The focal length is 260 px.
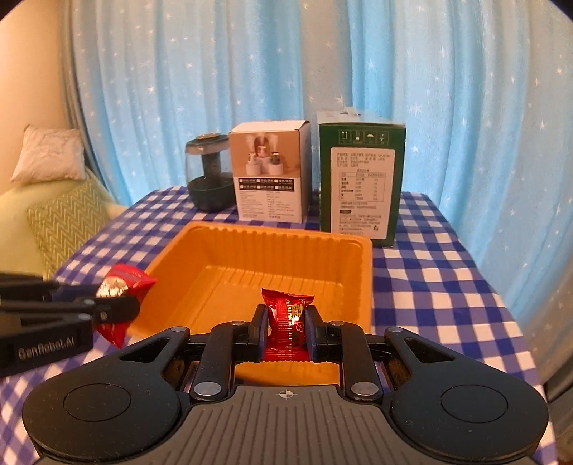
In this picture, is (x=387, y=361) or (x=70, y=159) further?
(x=70, y=159)

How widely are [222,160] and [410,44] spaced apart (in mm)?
531

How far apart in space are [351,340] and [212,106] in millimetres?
883

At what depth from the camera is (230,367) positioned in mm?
67

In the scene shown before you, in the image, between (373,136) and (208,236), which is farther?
(208,236)

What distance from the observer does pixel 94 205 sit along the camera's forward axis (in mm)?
1060

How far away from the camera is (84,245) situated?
0.505 m

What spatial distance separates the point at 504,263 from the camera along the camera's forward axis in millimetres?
623

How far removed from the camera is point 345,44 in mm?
479

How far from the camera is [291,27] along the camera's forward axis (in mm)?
590

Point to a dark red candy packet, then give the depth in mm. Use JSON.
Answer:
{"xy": [287, 322], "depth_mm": 135}

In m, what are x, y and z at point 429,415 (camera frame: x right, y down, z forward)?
(0.031, 0.036, 0.043)

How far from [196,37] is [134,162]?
70.2cm

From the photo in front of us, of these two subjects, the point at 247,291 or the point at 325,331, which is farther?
the point at 247,291

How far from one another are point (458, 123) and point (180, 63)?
902 millimetres

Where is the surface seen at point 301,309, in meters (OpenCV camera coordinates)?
(0.008, 0.033, 0.140)

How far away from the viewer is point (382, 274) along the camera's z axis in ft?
1.255

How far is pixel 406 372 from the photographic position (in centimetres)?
6.3
